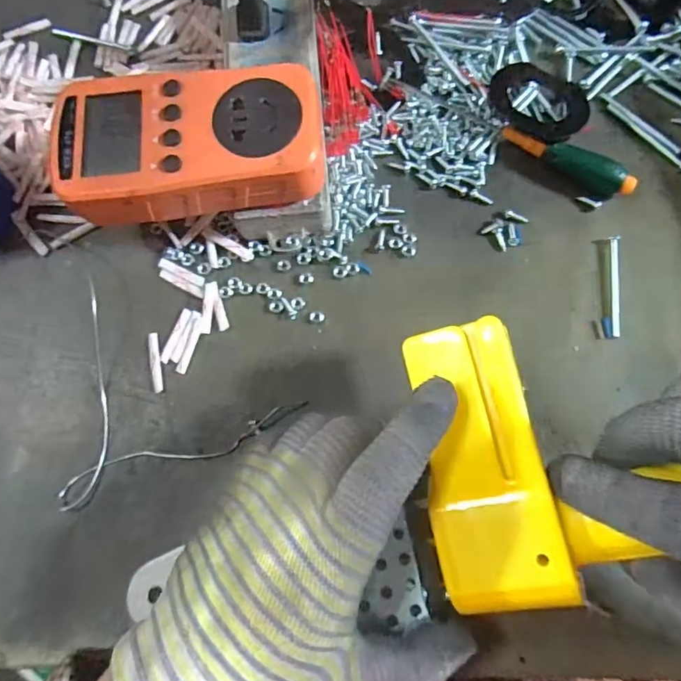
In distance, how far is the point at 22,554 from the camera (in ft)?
0.824

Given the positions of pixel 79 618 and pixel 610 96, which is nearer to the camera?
pixel 79 618

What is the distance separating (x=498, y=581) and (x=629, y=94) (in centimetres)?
28.4

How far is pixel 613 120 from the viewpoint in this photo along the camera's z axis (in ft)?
0.982

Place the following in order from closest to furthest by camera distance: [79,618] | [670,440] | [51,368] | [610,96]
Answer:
[670,440], [79,618], [51,368], [610,96]

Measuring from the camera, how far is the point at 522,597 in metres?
0.194

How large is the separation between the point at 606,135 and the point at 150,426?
30.5 cm

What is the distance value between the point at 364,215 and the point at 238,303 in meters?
0.086

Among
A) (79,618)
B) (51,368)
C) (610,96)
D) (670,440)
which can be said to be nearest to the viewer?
(670,440)

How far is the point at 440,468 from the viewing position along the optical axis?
206 mm

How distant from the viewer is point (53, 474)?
0.260m

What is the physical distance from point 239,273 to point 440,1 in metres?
0.212

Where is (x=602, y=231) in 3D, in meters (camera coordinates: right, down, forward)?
(0.146, -0.061, 0.284)

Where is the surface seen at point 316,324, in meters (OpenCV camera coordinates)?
(-0.013, -0.009, 0.276)

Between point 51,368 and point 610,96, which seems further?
point 610,96

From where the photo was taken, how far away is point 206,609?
0.183 meters

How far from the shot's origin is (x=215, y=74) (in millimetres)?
232

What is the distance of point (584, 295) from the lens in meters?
0.278

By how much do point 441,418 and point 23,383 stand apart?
0.718 feet

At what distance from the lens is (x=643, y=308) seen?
277mm

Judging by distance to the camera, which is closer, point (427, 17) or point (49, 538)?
point (49, 538)

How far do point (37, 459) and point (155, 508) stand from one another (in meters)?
0.066

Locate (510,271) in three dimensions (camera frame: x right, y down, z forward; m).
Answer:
(0.095, -0.039, 0.286)
